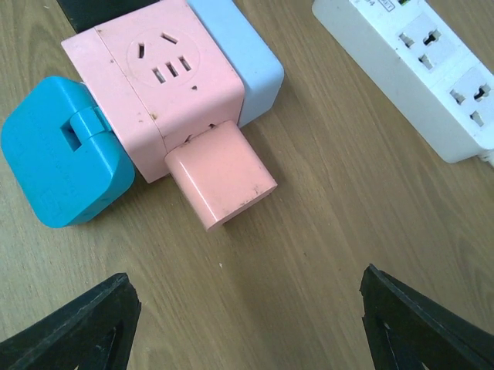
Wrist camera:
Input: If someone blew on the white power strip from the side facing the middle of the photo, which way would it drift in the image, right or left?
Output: Right.
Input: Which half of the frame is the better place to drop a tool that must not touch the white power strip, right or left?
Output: Left.
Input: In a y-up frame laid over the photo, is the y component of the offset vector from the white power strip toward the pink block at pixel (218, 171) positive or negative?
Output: Negative.
